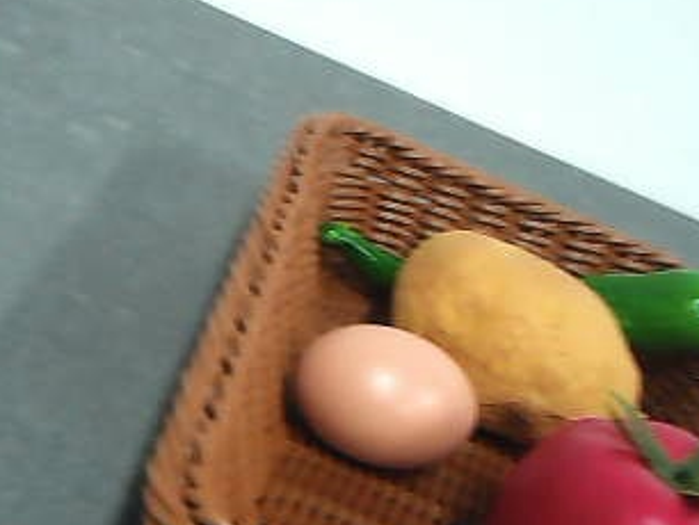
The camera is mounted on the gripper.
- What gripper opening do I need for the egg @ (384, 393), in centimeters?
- about 6.0cm
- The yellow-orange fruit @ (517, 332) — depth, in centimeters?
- about 34.2cm
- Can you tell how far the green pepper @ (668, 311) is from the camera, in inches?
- about 15.4in
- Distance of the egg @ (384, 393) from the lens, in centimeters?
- about 31.1cm
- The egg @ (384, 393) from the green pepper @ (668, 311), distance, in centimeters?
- about 14.6cm
